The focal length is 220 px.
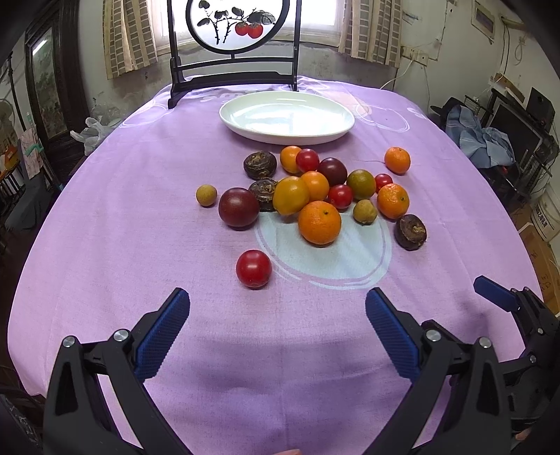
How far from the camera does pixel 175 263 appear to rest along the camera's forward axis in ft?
0.649

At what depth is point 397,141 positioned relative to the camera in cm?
36.9

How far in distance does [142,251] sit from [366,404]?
26.2cm

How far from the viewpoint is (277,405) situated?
0.123 meters

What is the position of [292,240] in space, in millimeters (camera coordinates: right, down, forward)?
(15, 10, 219)

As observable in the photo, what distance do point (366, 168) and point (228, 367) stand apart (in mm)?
316

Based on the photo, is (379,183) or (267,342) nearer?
(267,342)

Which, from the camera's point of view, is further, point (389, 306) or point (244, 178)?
point (244, 178)

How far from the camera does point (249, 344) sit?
6.10 inches

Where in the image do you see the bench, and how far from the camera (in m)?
(105, 245), 0.203 m

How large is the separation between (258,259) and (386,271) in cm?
13.0

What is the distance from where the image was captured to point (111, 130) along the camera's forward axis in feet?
2.777

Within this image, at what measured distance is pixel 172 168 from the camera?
29.0 cm

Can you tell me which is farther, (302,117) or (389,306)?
(302,117)

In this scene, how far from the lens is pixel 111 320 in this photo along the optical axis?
152mm

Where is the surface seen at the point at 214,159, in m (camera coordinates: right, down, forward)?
(-0.095, -0.108, 0.304)

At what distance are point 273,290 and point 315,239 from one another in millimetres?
63

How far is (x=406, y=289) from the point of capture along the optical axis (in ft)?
0.603

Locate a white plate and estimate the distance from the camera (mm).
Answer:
[287, 117], 390 mm
